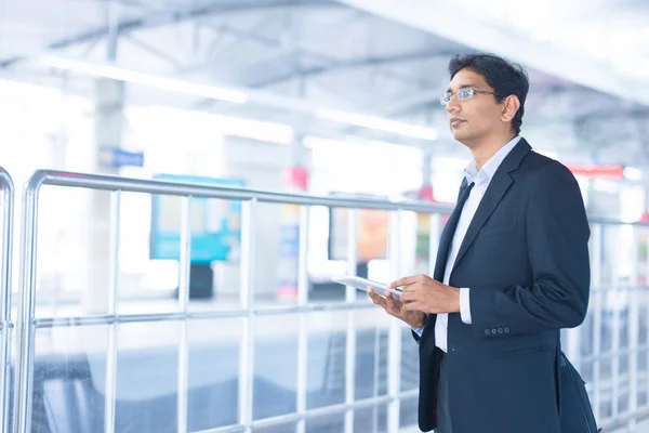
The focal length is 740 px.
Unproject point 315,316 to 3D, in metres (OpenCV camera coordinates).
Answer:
(-0.16, 1.75, 12.91)

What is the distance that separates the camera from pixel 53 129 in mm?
13430

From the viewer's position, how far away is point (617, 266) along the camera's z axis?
4535 mm

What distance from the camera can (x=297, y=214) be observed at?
14180 mm

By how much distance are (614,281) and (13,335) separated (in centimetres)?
355

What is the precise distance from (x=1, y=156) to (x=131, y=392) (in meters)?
7.86

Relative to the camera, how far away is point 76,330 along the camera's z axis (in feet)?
8.88

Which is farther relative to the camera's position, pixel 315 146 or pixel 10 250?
pixel 315 146

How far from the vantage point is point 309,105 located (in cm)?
1313

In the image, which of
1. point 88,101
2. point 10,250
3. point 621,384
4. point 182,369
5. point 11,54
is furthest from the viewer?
point 88,101

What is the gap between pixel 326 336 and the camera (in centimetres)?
1004

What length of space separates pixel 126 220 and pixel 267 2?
462 cm

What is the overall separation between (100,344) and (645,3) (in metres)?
9.03

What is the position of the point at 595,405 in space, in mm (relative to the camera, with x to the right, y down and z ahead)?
(1729, 1204, 4723)

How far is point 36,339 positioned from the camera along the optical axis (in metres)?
2.13

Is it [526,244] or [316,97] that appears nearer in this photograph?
[526,244]

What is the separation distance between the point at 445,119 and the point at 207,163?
7.65 meters

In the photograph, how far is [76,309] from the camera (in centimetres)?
1361

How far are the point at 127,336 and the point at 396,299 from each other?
9.15 meters

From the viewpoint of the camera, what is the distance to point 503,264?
174cm

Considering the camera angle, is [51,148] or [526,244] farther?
[51,148]

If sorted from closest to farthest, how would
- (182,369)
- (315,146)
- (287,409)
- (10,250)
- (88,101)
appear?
(10,250), (182,369), (287,409), (88,101), (315,146)

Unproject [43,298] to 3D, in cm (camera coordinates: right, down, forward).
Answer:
(-504, 147, 1328)
